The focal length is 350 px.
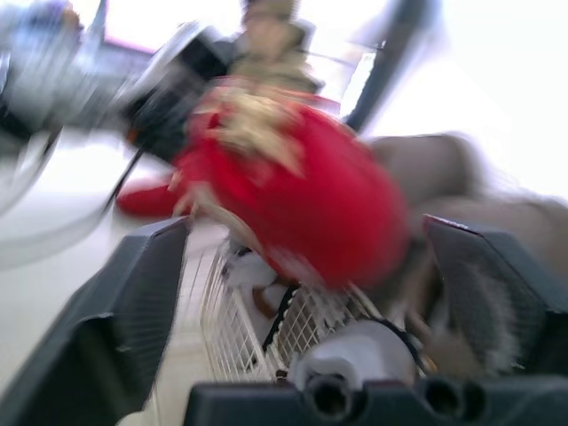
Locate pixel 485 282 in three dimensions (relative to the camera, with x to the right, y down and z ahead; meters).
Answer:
(0.044, 0.015, 0.075)

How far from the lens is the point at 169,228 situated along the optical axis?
0.092 m

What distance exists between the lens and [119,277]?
6.7 cm

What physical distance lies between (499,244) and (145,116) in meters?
0.208

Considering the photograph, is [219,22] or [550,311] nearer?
[550,311]

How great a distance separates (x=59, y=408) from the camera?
0.054 meters

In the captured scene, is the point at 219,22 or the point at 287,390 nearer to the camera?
the point at 287,390

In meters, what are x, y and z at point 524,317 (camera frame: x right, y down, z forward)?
(0.045, 0.019, 0.064)

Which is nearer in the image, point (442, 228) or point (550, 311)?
point (550, 311)

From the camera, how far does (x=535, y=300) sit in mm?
62

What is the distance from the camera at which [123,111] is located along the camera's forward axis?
0.722ft

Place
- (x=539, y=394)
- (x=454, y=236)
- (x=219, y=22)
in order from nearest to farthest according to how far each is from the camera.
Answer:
1. (x=539, y=394)
2. (x=454, y=236)
3. (x=219, y=22)

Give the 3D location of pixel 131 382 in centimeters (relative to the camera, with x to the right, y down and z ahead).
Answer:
(-3.0, 3.3, 6.8)

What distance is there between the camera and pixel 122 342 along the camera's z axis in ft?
0.206

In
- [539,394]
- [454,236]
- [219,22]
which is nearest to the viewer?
[539,394]

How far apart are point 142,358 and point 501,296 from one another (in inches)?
2.89

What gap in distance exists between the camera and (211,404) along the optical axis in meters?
0.047

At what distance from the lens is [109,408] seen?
0.210 ft

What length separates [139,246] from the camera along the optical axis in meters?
0.074

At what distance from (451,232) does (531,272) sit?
0.086ft

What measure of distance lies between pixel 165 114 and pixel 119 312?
0.184 m

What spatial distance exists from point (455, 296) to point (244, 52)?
199 mm

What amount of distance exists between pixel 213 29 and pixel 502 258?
0.752 feet
